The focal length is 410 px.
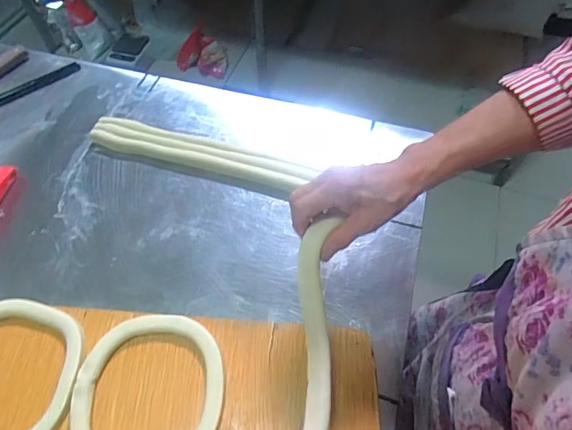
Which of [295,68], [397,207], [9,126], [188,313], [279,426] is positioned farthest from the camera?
[295,68]

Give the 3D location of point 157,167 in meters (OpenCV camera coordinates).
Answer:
(-0.206, -0.076, 0.635)

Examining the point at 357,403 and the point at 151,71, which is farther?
the point at 151,71

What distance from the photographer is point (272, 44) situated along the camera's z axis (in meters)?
1.806

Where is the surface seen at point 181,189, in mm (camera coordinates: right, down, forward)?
(-160, -38, 610)

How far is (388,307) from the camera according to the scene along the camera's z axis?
518 mm

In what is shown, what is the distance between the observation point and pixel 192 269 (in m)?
0.543

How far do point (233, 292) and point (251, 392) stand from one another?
12.2 centimetres

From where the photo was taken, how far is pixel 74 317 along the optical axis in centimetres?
50.3

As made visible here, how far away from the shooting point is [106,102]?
71.5 centimetres

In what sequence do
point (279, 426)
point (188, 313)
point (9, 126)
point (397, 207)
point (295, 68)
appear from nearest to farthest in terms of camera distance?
point (397, 207)
point (279, 426)
point (188, 313)
point (9, 126)
point (295, 68)

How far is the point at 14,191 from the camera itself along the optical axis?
2.007ft

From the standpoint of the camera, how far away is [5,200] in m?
0.602

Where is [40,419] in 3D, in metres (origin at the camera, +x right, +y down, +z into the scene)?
(-0.274, 0.228, 0.447)

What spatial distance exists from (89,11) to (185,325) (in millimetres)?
1823

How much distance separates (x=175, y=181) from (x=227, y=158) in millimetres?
88

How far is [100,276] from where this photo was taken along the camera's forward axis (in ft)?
1.781

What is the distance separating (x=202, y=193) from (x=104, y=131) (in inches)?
8.11

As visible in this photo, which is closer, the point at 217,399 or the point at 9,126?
the point at 217,399

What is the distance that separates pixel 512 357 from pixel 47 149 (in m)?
0.706

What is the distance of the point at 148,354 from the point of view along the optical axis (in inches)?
19.11

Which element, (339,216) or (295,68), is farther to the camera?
(295,68)

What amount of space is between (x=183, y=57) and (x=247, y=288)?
4.724 ft
